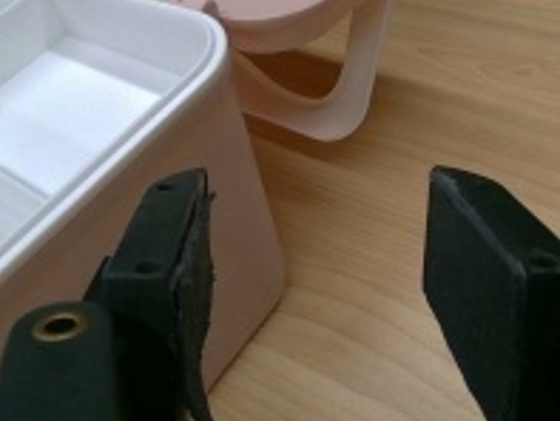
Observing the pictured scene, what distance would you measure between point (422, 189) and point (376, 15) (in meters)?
0.089

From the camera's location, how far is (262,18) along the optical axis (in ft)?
0.691

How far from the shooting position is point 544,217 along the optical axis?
27.8 centimetres

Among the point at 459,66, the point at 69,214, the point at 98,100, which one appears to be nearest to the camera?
the point at 69,214

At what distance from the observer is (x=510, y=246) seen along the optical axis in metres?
0.077

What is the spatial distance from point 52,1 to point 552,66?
10.19 inches

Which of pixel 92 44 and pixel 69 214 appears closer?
pixel 69 214

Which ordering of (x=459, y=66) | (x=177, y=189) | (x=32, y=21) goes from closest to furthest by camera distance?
(x=177, y=189) → (x=32, y=21) → (x=459, y=66)

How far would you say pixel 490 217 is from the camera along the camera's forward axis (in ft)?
0.274

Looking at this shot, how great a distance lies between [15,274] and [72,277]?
2.0cm

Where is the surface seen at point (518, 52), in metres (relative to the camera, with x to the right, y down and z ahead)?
(0.136, -0.090, 0.348)

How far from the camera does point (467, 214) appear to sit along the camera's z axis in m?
0.086

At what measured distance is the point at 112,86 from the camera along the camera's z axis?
22.5 centimetres

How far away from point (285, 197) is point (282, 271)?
57mm

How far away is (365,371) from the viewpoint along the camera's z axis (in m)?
0.251

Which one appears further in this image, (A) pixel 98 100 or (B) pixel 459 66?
(B) pixel 459 66

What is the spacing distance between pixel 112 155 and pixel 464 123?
0.216 meters

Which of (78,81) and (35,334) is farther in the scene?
(78,81)

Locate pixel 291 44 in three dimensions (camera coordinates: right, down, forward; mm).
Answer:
(4, -60, 219)

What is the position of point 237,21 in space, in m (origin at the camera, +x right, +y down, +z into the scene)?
(-0.015, -0.066, 0.211)

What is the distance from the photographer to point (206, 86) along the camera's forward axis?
177mm

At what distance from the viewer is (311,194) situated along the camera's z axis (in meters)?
0.313
